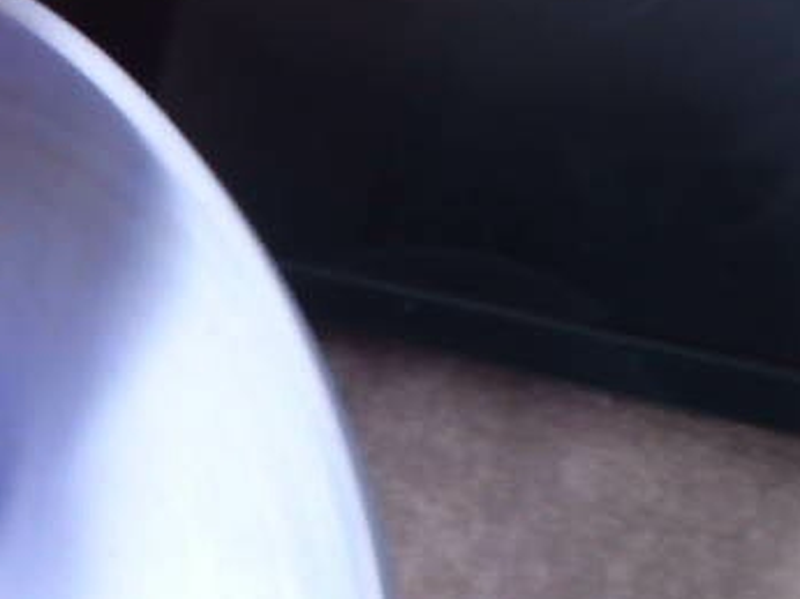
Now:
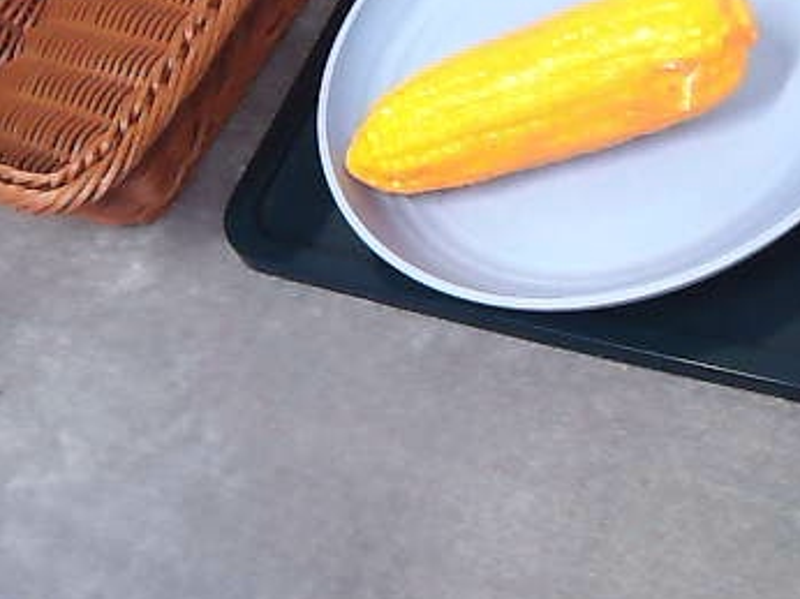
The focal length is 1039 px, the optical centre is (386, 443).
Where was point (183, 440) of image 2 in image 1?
hidden
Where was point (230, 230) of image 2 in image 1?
hidden
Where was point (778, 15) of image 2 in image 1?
out of view
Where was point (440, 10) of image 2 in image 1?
out of view
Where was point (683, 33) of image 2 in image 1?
out of view
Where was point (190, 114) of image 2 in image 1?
out of view
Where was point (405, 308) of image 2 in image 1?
hidden
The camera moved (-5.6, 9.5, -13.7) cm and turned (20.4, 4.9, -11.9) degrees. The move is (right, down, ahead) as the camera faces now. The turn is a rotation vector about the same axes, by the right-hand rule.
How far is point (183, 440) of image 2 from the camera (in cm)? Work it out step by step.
Same point in image 1: hidden, so can't triangulate
Estimated depth ≈ 38.2 cm
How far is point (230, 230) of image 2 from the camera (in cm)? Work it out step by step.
Same point in image 1: hidden, so can't triangulate
Estimated depth ≈ 41.2 cm
